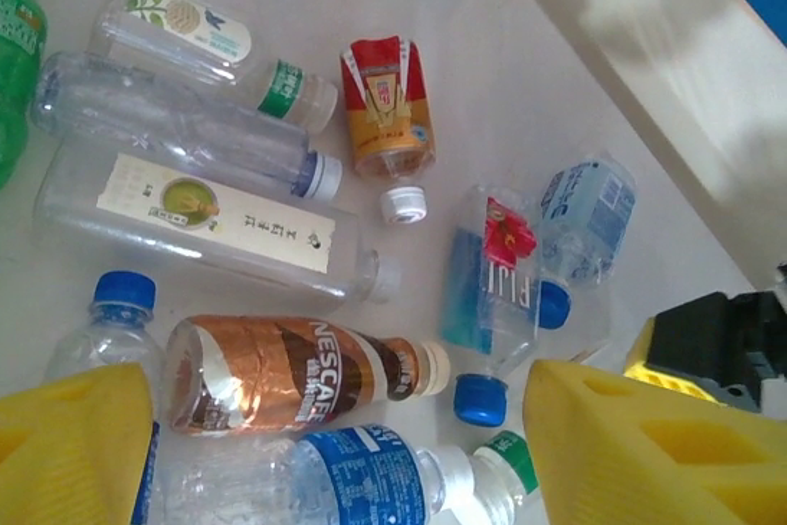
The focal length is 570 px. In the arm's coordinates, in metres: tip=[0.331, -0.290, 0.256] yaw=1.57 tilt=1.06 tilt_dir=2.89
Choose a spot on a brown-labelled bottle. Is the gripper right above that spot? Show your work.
Brown-labelled bottle: at (298, 376)
Spot straight below the gripper: (151, 481)
Error right in the picture ≈ 0.058 m
Error up in the picture ≈ 0.045 m
Picture right, in the arm's axes = (cos(yaw), sin(yaw)) = (cos(1.57), sin(1.57)) = (0.001, 1.000)
Picture up, in the arm's axes = (-sin(yaw), cos(yaw)) = (-1.000, 0.001)
Move = error right × picture right + error up × picture up = 0.058 × (0.001, 1.000) + 0.045 × (-1.000, 0.001) = (-0.045, 0.058) m
Target = tip + move = (0.331, -0.290) + (-0.045, 0.058) = (0.286, -0.232) m
Distance to move = √((-0.045)² + 0.058²) = 0.073 m
Lined up (within 0.02 m)? 0.073 ≥ 0.02, so no
